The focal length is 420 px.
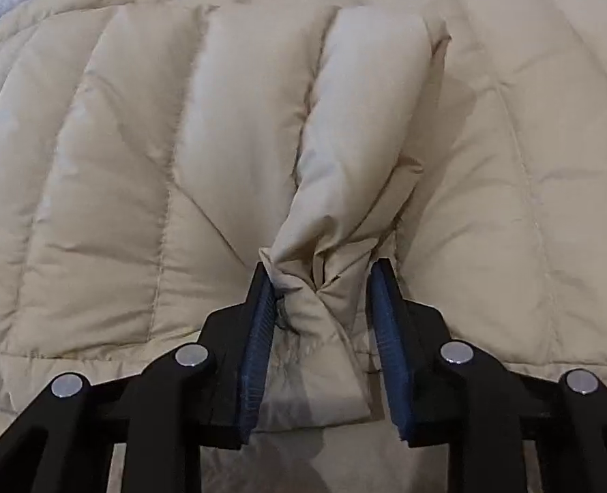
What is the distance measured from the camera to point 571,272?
0.312ft

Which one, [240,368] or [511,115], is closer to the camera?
[240,368]

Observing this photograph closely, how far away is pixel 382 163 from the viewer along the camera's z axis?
101 millimetres

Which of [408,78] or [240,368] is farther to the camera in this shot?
[408,78]

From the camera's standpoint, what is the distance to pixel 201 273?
110mm

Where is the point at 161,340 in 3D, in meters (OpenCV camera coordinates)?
(-0.036, 0.025, 0.103)

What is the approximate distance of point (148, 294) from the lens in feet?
0.342

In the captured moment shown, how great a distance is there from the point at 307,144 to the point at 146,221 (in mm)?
48

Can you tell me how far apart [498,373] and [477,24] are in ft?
0.460

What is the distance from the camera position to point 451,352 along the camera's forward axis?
7.8cm

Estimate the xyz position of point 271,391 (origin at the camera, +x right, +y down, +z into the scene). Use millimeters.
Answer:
(-8, 36, 100)

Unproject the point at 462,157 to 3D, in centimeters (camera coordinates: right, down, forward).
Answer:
(4.7, -2.5, 11.6)

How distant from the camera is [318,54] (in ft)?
0.354

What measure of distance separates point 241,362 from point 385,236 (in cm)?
5.4

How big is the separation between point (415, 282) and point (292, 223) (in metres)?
0.037

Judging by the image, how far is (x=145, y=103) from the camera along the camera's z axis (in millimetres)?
114

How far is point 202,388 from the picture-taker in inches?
2.94

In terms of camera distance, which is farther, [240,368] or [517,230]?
[517,230]

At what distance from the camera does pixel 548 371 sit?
8.9 centimetres

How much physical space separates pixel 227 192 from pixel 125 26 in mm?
81

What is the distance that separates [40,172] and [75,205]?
0.070 ft
